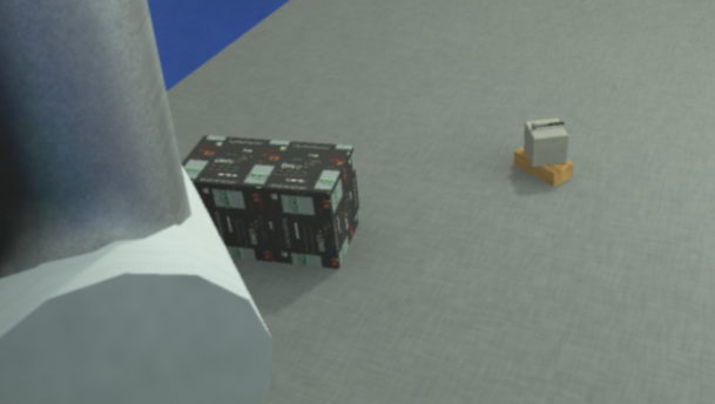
Question: From the camera, how far is the point at (608, 182)? Answer in a sentence.
Answer: Its depth is about 0.660 m.

Question: What's the z-distance of the cube at (545, 143) from the camera? Tell me briefly.
Answer: Maybe 0.650 m.

Question: If I drew a straight line from the point at (369, 187) to the cube at (545, 143), how long would it be? Tell me briefly.
Answer: Approximately 0.155 m.

